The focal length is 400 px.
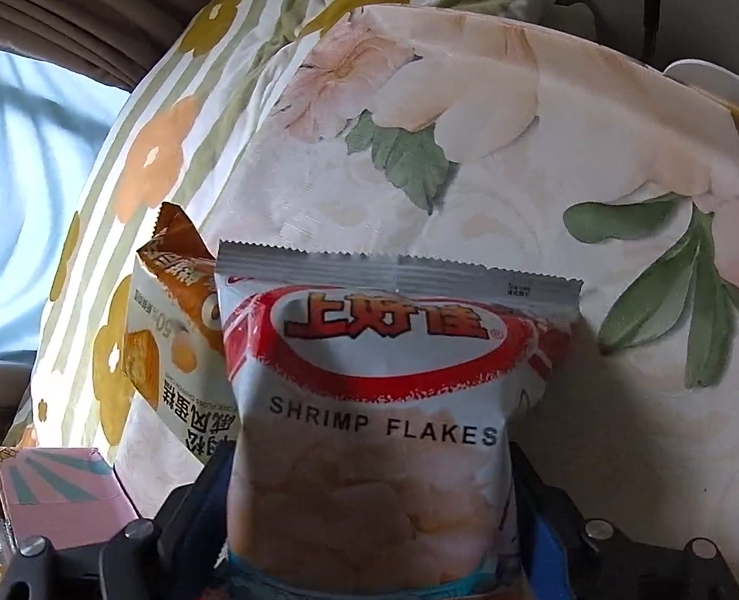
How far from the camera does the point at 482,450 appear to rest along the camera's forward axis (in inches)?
3.13

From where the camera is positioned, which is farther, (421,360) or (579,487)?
(579,487)

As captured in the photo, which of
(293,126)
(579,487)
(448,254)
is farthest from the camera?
(293,126)

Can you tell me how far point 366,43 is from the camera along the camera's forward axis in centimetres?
19.5

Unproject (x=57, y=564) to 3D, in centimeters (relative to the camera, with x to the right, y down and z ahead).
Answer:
(-6.8, 5.4, 5.2)

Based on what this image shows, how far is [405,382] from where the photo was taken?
0.276 feet

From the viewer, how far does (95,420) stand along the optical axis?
643 mm

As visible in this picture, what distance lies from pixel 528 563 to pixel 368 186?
0.156m

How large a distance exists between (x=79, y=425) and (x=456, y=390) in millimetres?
936

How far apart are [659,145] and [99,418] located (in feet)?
2.846

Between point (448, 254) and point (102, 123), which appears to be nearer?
point (448, 254)

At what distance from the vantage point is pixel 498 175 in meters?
0.145

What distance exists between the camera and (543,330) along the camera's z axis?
0.304 feet

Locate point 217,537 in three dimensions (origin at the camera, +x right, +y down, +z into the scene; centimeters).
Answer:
(-3.7, 5.7, 8.0)

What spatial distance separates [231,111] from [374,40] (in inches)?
19.92

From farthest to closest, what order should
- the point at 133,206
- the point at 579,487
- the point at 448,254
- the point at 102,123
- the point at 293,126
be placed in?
the point at 102,123 → the point at 133,206 → the point at 293,126 → the point at 448,254 → the point at 579,487

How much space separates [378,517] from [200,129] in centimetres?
74.0

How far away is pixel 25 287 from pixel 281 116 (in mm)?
1480

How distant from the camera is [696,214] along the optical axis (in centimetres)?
10.3

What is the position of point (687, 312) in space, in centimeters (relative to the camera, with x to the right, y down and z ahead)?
(10.3, 0.1, 10.0)

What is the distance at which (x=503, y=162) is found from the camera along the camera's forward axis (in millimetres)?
145

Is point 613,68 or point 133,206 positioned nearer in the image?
point 613,68

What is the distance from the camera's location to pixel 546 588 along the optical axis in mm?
63
